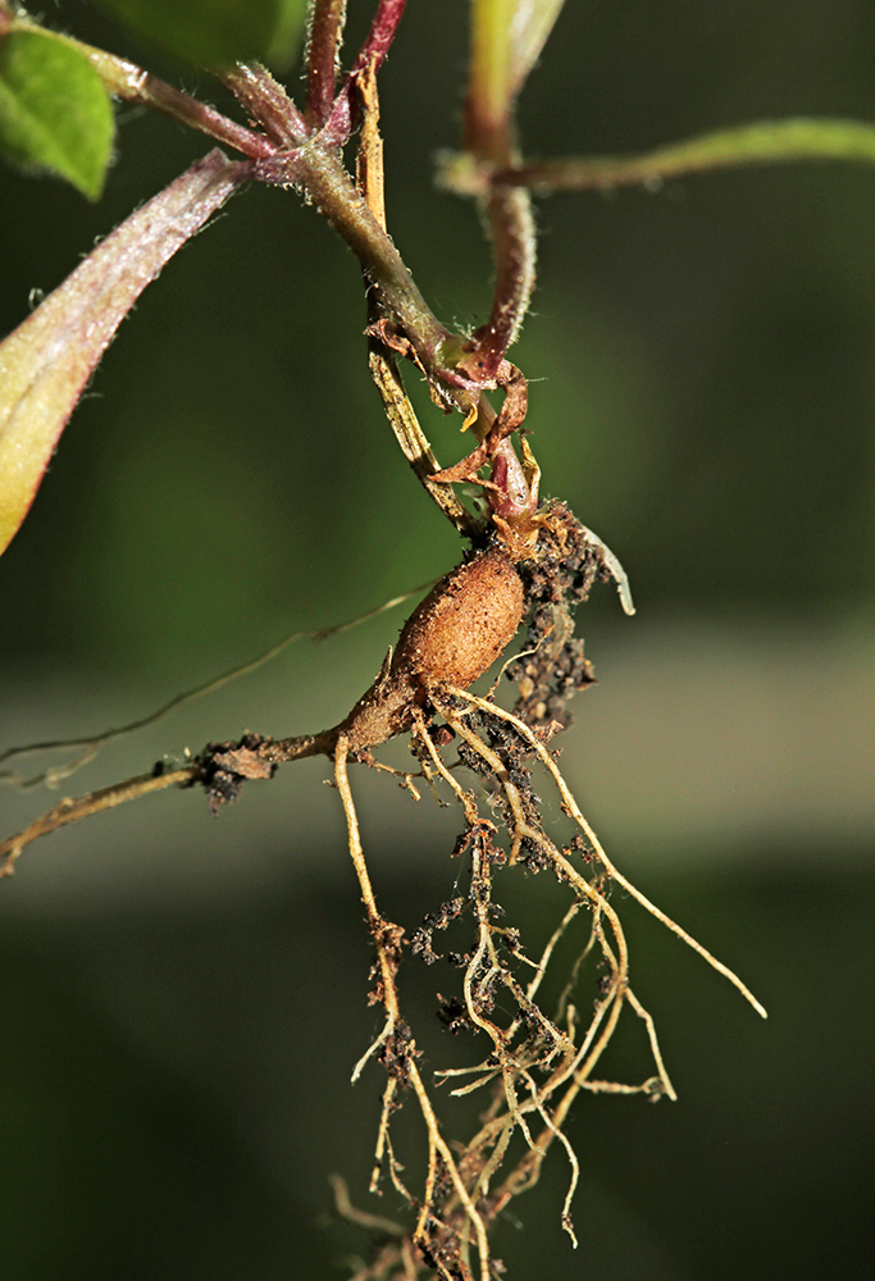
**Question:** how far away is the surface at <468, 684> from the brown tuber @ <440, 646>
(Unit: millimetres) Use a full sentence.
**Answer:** The distance of the brown tuber @ <440, 646> from the surface at <468, 684> is about 4 millimeters.

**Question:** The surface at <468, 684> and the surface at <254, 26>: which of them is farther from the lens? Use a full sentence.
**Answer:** Given the surface at <468, 684> and the surface at <254, 26>, the farther one from the lens is the surface at <468, 684>.

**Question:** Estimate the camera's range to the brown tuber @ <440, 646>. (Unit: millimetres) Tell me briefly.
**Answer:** The brown tuber @ <440, 646> is at a depth of 85 millimeters.

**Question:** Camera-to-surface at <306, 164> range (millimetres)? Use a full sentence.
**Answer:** From the lens, the surface at <306, 164> is about 73 millimeters away.

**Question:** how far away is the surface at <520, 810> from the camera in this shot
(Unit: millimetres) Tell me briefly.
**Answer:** The depth at the surface at <520, 810> is 89 millimeters.

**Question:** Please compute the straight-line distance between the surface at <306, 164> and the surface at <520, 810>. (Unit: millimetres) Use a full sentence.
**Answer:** Measured in 3D, the distance from the surface at <306, 164> to the surface at <520, 810> is 39 millimeters.

